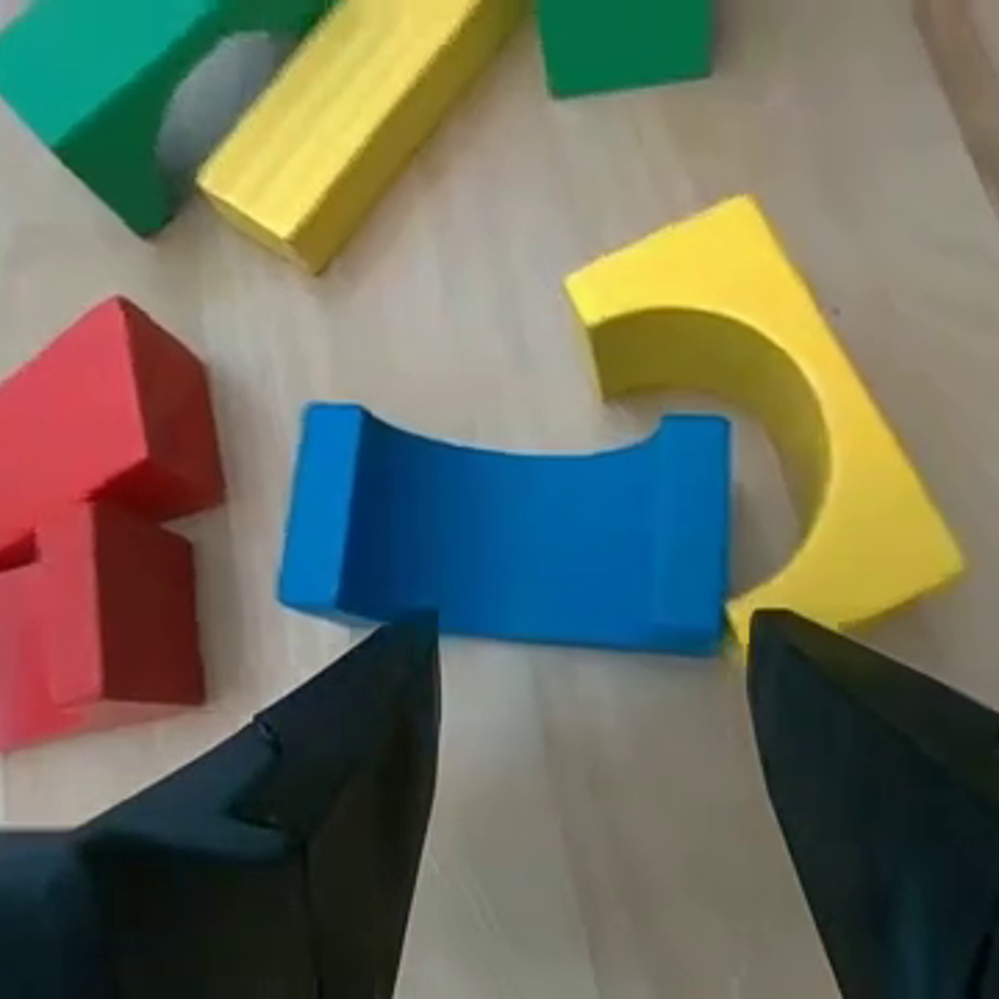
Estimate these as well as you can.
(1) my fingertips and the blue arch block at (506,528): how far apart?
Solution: 3.4cm.
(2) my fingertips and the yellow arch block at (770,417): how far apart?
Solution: 5.4cm.
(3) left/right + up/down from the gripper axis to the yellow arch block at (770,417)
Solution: Right: 3.0cm; up: 2.1cm.
